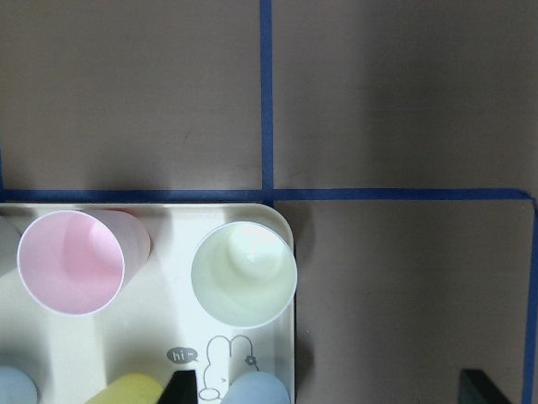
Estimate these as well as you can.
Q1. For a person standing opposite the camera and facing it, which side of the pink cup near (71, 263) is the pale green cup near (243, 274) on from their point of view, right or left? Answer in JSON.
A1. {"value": "left"}

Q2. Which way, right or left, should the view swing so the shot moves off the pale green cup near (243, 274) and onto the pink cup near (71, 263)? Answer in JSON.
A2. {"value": "left"}

